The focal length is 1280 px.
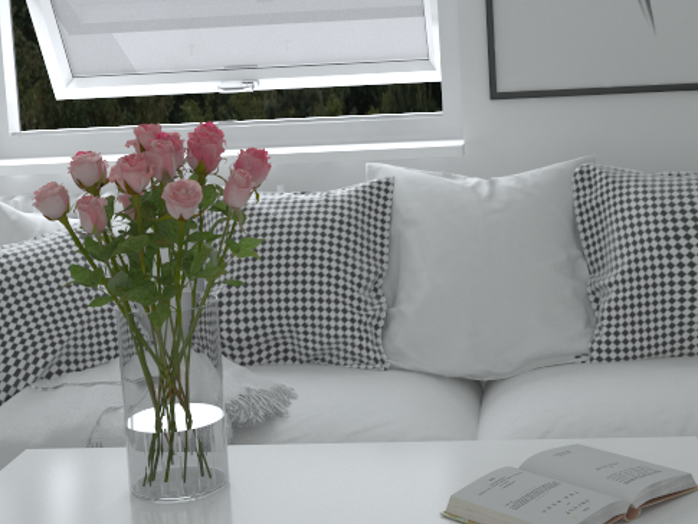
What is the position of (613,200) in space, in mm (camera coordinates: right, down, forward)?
(637, -146, 3044)

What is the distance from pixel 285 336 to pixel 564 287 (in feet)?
2.22

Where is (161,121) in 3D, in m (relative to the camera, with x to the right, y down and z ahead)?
(-1.19, -0.89, 8.12)

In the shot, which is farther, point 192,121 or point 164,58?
point 192,121

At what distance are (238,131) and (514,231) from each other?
105 centimetres

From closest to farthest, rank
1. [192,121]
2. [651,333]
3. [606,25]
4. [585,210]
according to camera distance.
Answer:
[651,333] → [585,210] → [606,25] → [192,121]

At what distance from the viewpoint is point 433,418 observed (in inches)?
107

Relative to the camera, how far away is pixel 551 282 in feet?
9.78

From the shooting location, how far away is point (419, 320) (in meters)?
3.01

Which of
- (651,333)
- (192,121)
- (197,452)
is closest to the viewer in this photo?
(197,452)

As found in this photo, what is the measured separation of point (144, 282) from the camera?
1985 millimetres

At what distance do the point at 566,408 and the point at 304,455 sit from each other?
657 millimetres

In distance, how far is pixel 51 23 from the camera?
13.2ft

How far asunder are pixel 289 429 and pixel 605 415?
25.4 inches

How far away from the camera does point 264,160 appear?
2.08 meters

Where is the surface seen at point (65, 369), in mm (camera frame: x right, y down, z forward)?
(-654, 245, 3022)

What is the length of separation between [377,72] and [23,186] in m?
1.13

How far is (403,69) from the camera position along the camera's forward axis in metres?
3.99

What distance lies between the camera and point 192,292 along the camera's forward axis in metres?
2.10

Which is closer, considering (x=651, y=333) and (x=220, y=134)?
(x=220, y=134)

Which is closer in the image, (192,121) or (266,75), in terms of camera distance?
(266,75)

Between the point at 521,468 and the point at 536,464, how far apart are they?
0.9 inches

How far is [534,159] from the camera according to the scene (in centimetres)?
348
